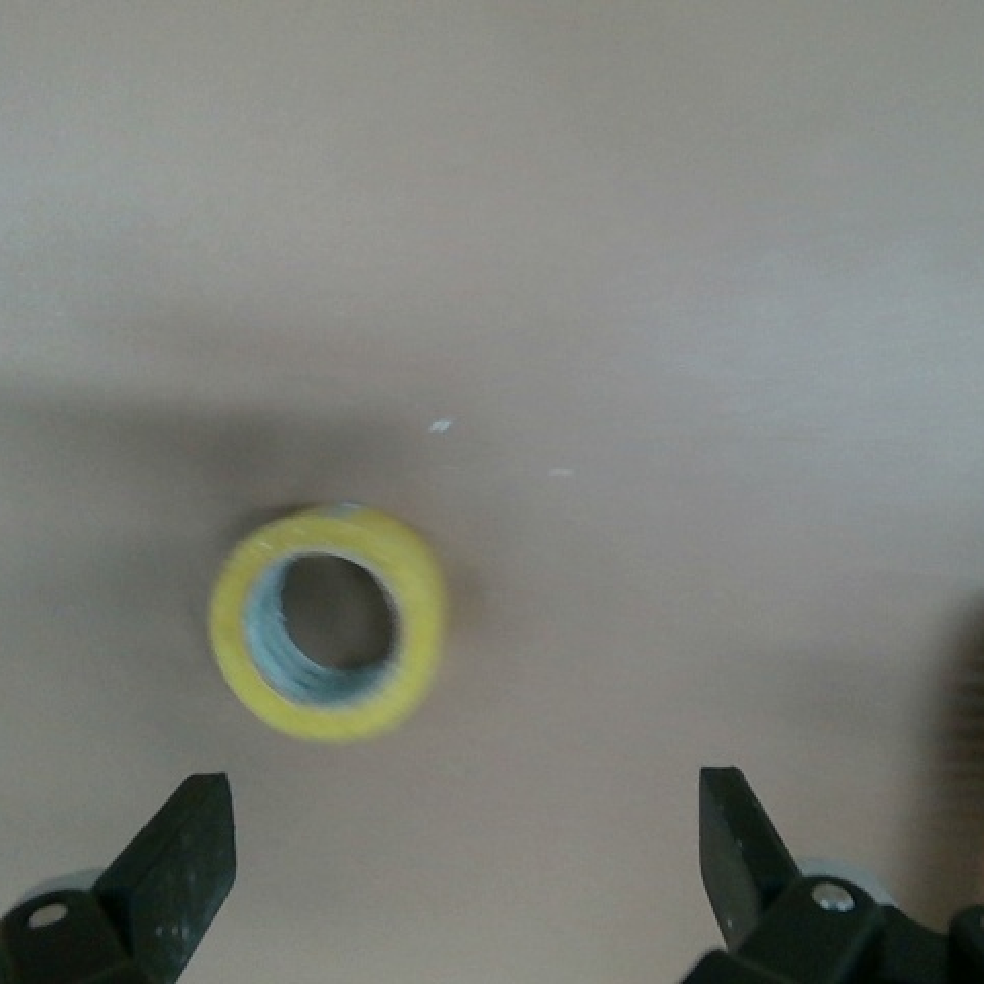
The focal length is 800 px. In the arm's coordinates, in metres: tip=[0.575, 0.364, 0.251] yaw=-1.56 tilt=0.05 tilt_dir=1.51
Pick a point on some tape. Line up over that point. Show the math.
Tape: pixel (316, 702)
Where the gripper would land: (517, 555)
Offset right in the image ≈ -0.099 m
Offset up in the image ≈ -0.066 m
Image right, in the arm's axes = (cos(yaw), sin(yaw)) = (cos(-1.56), sin(-1.56)) = (0.011, -1.000)
Image up, in the arm's axes = (-sin(yaw), cos(yaw)) = (1.000, 0.011)
Move = offset right × image right + offset up × image up = -0.099 × (0.011, -1.000) + (-0.066) × (1.000, 0.011) = (-0.067, 0.098) m
Target = tip + move = (0.575, 0.364) + (-0.067, 0.098) = (0.508, 0.462) m
Distance to move = √((-0.067)² + 0.098²) = 0.119 m
Lined up before moving (within 0.02 m)? 0.119 ≥ 0.02, so no
